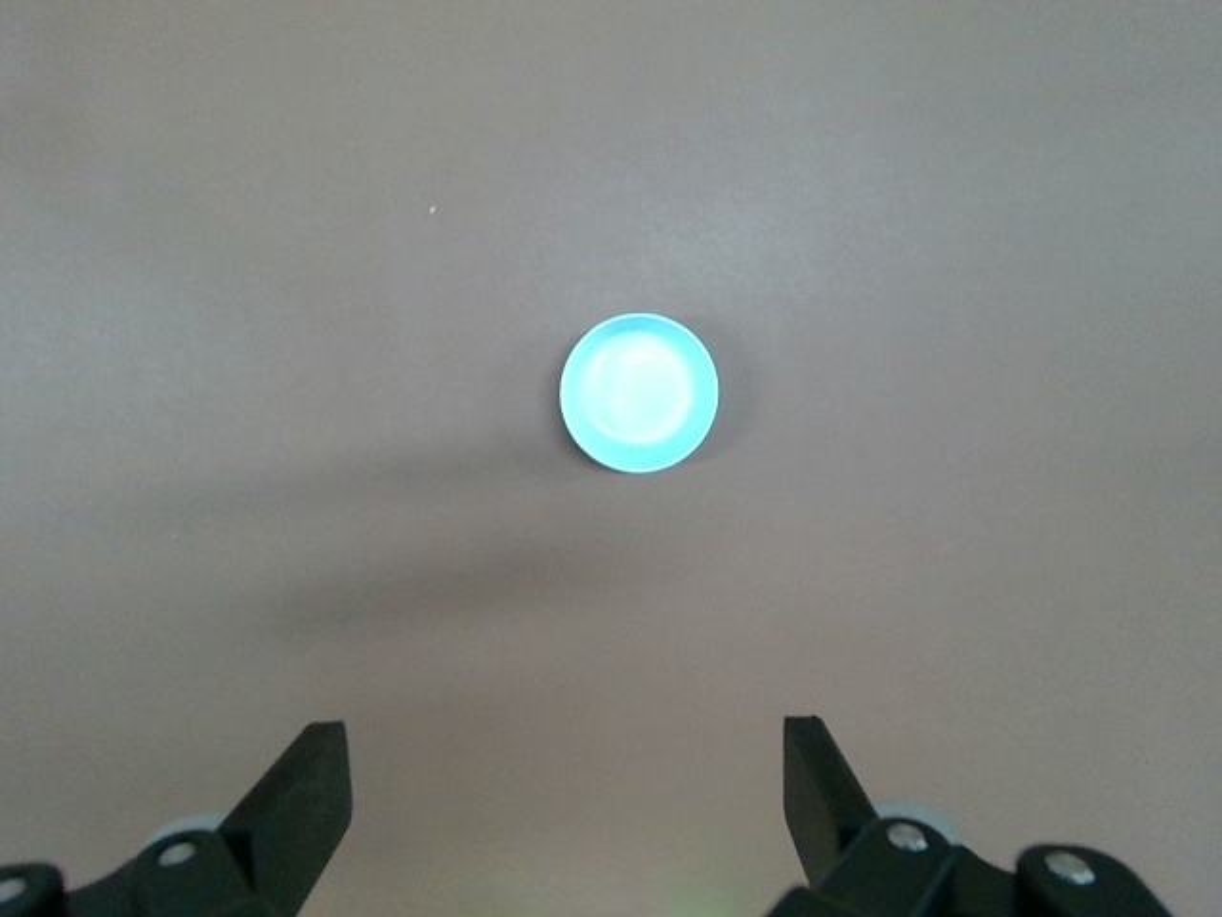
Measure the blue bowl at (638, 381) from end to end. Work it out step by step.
Real span ≈ 12.3 cm
Edge pixels: (638, 314), (638, 472)
Apparent span = 472 - 314 = 158 px
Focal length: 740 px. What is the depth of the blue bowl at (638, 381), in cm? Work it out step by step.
Distance = focal length · real span / apparent span = 740 · 12.3 / 158 = 57.6 cm
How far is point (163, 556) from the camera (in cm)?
61.6
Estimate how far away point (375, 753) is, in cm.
64.7
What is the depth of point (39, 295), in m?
0.581
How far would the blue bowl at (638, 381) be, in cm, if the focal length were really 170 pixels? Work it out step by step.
Distance = focal length · real span / apparent span = 170 · 12.3 / 158 = 13.2 cm
